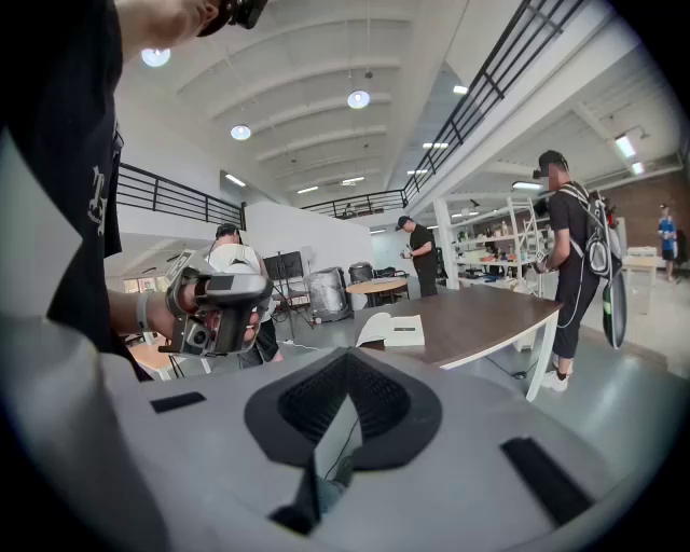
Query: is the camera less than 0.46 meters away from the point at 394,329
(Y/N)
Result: N
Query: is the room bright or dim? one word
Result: bright
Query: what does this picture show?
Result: a fisheye view of a large white room with an arched ceiling, where several people in caps stand around tables and shelves, some holding devices.
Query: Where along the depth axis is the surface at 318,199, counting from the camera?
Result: About 8.88 meters
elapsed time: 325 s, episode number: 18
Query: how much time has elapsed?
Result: 325 seconds
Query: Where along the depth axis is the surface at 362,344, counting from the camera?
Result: About 0.76 meters
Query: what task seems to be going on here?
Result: people seem to be handling or testing handheld devices.
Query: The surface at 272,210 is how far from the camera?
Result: About 4.81 meters
